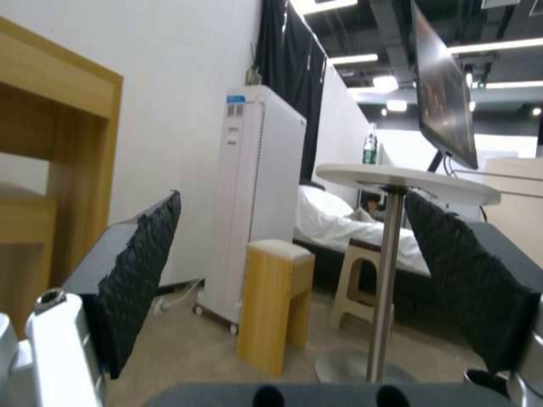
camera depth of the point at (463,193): 102.4 centimeters
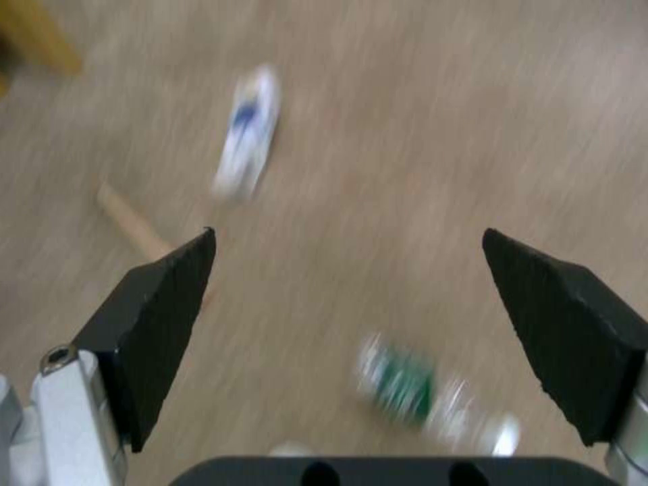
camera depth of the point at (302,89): 58.7 centimeters
